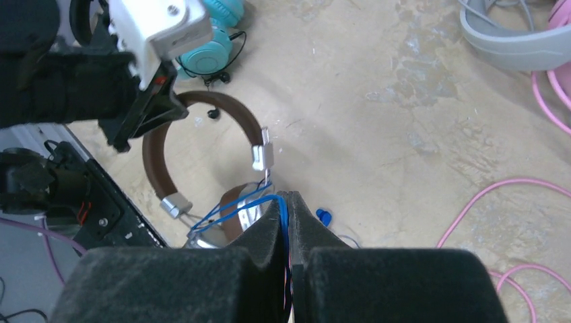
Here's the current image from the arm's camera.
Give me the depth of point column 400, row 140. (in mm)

389 mm.

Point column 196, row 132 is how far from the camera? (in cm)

47.5 cm.

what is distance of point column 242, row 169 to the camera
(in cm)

44.5 cm.

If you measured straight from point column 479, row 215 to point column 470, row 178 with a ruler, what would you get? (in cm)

4.6 cm.

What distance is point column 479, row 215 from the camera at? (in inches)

14.0 in.

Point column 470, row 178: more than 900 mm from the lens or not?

No.

